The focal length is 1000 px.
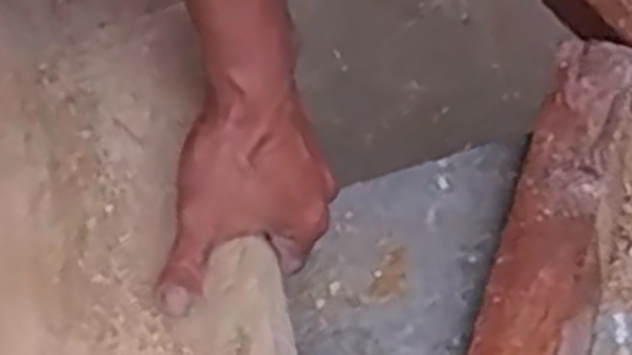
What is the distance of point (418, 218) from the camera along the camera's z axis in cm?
67.4

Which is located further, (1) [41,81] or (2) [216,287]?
(1) [41,81]

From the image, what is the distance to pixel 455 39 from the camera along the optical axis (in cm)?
156.9

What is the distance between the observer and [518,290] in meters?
0.555

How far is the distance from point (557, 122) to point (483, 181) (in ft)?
0.237

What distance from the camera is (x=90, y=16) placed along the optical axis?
59.6cm

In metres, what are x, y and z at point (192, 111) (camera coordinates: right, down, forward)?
(-0.066, -0.035, 0.546)

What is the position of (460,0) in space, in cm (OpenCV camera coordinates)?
(23.3, -28.2, 160.9)

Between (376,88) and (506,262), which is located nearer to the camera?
(506,262)

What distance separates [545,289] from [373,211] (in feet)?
0.521

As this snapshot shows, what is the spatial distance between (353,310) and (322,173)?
14.0cm

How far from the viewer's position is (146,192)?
524mm

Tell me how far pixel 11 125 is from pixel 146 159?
9.2 cm

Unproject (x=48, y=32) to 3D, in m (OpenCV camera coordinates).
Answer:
(-0.153, -0.083, 0.591)

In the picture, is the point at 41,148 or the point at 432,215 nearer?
the point at 41,148

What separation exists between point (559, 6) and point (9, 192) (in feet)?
1.472

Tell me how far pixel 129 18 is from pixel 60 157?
3.65 inches

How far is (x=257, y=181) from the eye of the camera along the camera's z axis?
484mm

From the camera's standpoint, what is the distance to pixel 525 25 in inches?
59.86

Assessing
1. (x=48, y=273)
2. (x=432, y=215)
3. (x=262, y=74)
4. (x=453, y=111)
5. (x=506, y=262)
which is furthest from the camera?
(x=453, y=111)

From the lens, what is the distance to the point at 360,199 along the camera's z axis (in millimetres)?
691

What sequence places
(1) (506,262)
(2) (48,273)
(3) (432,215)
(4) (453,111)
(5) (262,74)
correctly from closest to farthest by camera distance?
(5) (262,74) → (2) (48,273) → (1) (506,262) → (3) (432,215) → (4) (453,111)

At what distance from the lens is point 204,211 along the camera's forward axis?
0.479 m
